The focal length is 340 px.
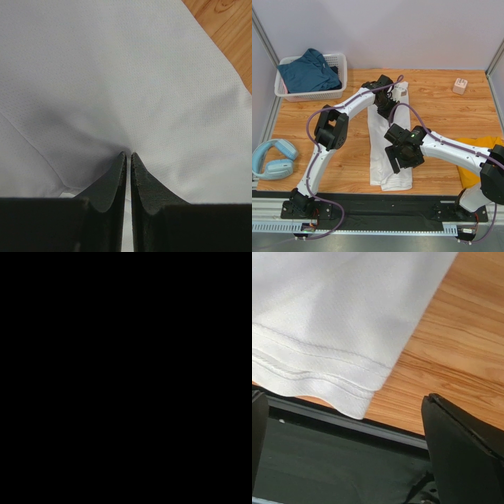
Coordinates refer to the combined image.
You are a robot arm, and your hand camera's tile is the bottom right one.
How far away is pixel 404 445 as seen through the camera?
0.286m

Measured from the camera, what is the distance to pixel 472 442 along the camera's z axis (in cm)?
9.4

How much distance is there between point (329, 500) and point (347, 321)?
0.209 m

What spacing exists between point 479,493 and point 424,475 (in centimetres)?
22.9

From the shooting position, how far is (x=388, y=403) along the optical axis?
25.1cm

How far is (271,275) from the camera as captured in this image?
178 millimetres

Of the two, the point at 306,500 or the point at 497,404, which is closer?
the point at 497,404

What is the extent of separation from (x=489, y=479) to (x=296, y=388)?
14.5 cm

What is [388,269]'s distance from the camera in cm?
18.0

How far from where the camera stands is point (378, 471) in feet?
0.998

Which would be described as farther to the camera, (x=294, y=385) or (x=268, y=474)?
(x=268, y=474)

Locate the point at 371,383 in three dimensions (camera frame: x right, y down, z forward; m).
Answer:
(-0.005, 0.003, 0.207)

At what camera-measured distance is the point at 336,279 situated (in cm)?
18.2

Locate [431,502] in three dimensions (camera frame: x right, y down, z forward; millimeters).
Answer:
(49, 116, 331)

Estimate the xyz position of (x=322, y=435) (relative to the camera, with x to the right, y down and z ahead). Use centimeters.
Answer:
(-4.5, 4.5, 27.0)

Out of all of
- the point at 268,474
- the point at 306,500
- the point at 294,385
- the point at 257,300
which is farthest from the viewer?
the point at 306,500

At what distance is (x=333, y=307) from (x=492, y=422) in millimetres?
155

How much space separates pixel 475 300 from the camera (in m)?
0.196

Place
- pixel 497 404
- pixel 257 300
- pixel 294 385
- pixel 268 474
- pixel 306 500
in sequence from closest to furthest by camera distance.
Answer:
pixel 257 300, pixel 294 385, pixel 497 404, pixel 268 474, pixel 306 500

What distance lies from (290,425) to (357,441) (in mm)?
55

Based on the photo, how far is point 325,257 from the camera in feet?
0.572

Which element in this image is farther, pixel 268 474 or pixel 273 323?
pixel 268 474

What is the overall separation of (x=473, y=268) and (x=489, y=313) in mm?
31
